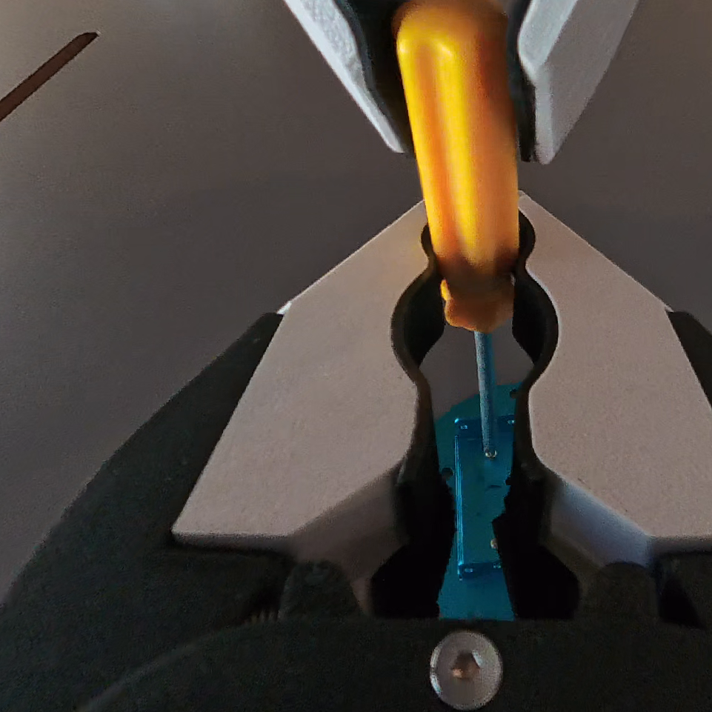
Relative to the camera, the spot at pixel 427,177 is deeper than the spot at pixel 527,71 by 2.3 centimetres.
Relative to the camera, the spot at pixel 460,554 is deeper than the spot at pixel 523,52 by 11.1 centimetres.
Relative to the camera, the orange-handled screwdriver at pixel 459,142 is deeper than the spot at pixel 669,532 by 2.2 centimetres.
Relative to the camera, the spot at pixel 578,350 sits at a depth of 8.4 centimetres.
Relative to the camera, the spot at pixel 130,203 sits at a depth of 33.9 centimetres.
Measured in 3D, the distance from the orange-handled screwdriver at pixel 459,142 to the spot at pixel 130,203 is 29.1 centimetres.
